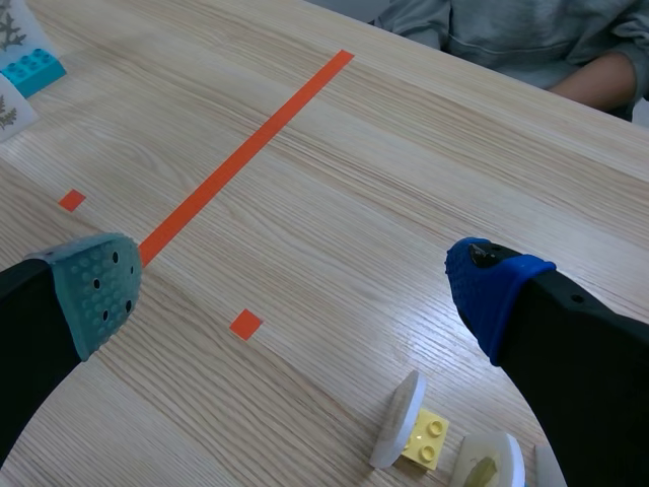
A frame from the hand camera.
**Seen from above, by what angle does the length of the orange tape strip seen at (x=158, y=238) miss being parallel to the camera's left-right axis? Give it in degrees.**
55 degrees.

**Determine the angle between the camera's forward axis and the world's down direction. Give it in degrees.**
29 degrees.

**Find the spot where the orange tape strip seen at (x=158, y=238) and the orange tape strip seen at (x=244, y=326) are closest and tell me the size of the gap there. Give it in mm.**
97 mm.

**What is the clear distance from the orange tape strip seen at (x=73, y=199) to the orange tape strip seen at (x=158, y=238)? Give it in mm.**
84 mm.

